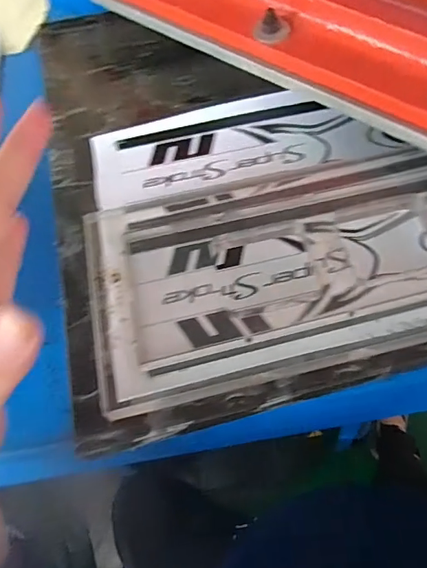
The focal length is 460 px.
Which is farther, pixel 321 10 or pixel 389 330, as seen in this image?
pixel 321 10

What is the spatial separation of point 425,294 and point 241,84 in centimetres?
26.5

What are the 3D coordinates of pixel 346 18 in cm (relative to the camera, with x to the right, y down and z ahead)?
(10.1, -19.9, 35.1)

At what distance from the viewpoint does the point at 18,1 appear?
1068mm

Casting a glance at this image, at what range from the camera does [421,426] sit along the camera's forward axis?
45.97 inches

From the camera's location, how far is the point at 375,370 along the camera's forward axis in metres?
0.28

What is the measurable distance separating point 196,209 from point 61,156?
0.14 meters

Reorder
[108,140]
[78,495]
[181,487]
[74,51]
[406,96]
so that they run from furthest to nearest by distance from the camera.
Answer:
[78,495] > [181,487] > [74,51] > [108,140] > [406,96]

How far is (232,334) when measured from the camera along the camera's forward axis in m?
0.30

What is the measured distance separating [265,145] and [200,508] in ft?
2.18

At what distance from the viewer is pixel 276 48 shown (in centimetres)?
36.3

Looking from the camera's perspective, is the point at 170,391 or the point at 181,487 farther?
the point at 181,487

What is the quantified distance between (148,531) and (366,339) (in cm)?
64.0

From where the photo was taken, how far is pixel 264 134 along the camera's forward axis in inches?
15.75

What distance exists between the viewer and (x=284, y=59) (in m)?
0.36

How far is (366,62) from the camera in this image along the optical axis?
0.34m

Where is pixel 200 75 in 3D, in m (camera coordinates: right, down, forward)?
(-0.010, -0.192, 0.446)

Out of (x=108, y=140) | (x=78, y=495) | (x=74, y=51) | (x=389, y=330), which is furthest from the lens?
(x=78, y=495)

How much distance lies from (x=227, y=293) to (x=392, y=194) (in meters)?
0.14

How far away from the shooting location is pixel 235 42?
379 millimetres

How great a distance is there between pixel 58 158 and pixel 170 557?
0.66 metres

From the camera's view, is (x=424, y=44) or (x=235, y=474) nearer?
(x=424, y=44)

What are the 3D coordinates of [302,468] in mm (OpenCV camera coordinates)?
(167, 349, 834)
